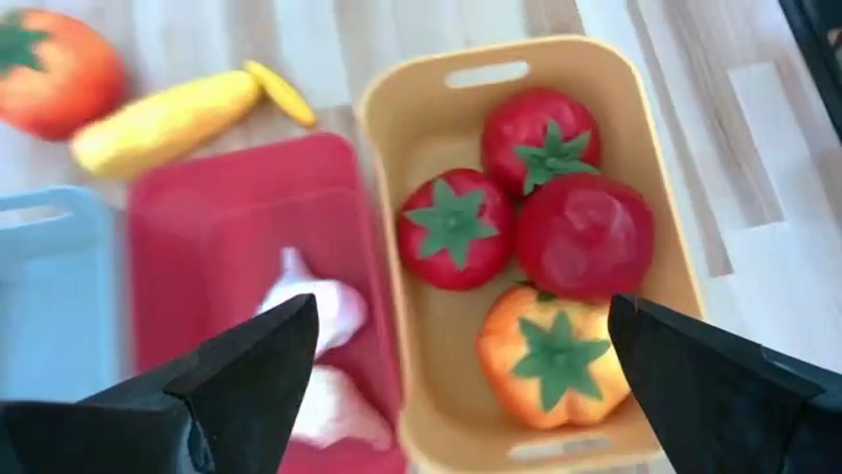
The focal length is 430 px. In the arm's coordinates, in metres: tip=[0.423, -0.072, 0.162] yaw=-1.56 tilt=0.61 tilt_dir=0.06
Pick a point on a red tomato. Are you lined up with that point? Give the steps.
Red tomato: pixel (586, 224)
Going straight down, the gripper lands at: (452, 338)
Gap right in the picture ≈ 0.057 m
Gap up in the picture ≈ 0.044 m
Picture right, in the arm's axes = (cos(yaw), sin(yaw)) = (cos(-1.56), sin(-1.56)) = (0.011, -1.000)
Picture up, in the arm's axes = (-sin(yaw), cos(yaw)) = (1.000, 0.011)
Move = gap right × picture right + gap up × picture up = 0.057 × (0.011, -1.000) + 0.044 × (1.000, 0.011) = (0.045, -0.057) m
Goal = tip + move = (0.423, -0.072) + (0.045, -0.057) = (0.468, -0.129) m
Distance to move = √(0.045² + (-0.057)²) = 0.073 m
Lined up (within 0.02 m)? 0.073 ≥ 0.02, so no
